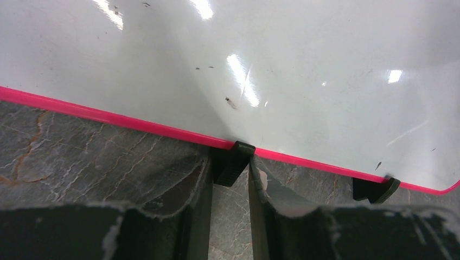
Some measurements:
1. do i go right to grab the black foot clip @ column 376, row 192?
Yes.
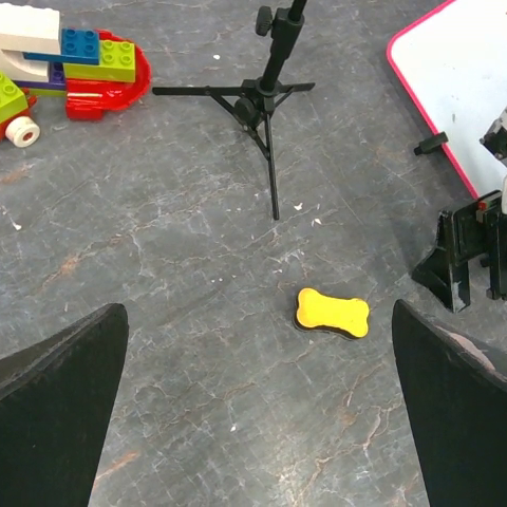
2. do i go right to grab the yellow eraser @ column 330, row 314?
Yes.
